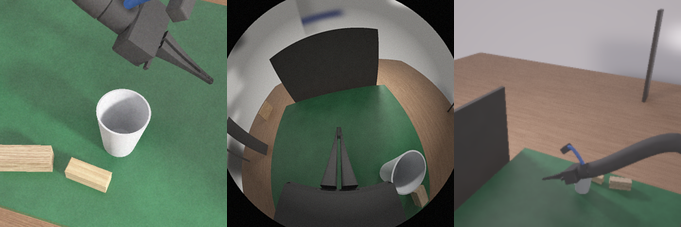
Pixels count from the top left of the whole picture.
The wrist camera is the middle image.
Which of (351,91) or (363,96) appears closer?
(363,96)

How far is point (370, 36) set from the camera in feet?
0.821

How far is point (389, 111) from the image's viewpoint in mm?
275

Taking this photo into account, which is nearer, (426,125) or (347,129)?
(347,129)

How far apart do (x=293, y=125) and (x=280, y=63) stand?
0.382 metres

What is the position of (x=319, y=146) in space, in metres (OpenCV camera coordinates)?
(-0.072, 0.111, 0.241)

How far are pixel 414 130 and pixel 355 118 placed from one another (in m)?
0.252

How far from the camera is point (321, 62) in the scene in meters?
0.364

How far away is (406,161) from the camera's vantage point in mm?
115

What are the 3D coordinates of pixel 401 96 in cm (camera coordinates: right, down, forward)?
(146.9, -42.5, 145.2)

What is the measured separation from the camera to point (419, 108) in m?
1.136

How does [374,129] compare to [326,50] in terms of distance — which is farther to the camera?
[326,50]

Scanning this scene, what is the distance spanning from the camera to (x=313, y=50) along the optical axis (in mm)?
299

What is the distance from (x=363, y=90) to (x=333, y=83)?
0.211 m

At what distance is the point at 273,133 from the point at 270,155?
593 mm

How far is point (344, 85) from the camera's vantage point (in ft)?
1.657

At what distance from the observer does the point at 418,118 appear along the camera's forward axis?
1017 millimetres
